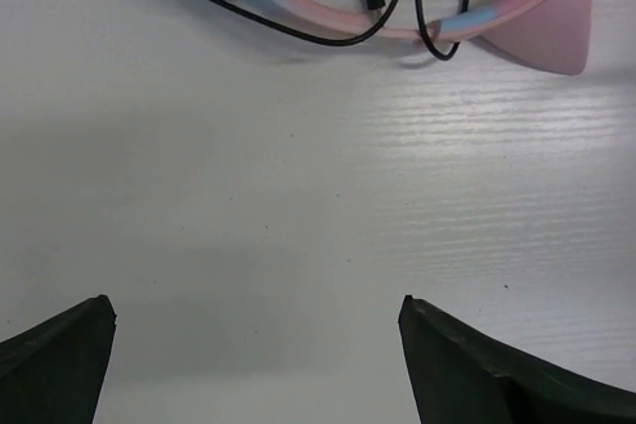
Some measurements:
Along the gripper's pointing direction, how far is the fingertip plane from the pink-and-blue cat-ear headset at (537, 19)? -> Approximately 12.2 centimeters
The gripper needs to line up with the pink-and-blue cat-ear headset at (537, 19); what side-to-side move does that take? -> 11.5 centimeters to the right
